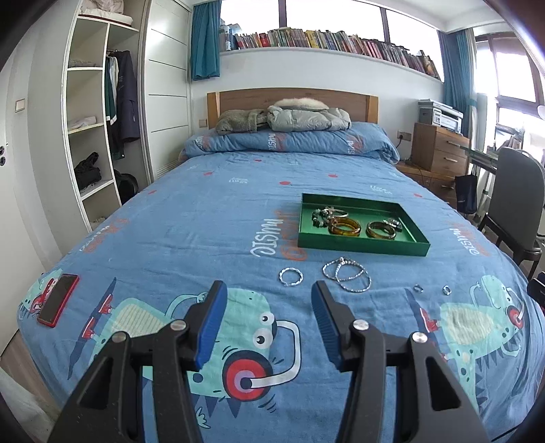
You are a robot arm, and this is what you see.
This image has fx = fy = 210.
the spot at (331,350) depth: 74 mm
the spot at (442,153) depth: 1299 mm
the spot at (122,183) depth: 1236 mm
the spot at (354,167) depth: 1029 mm
